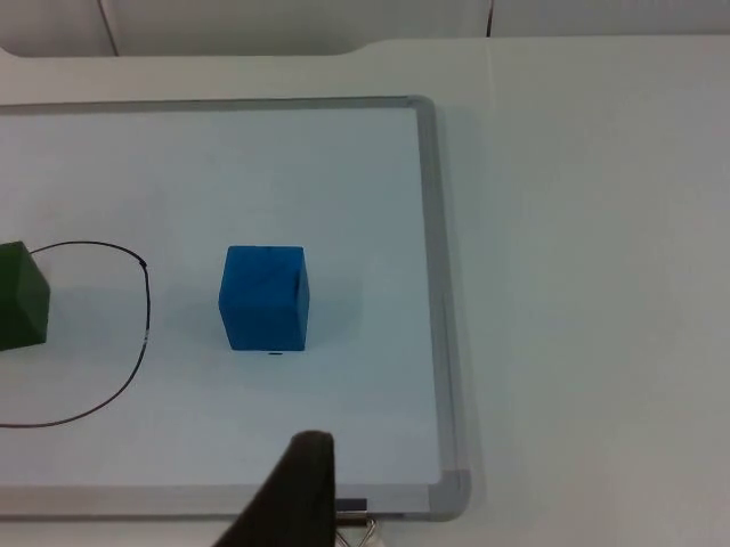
Q: How wide is the blue cube where the fingers would close on it?
A: 2.3 inches
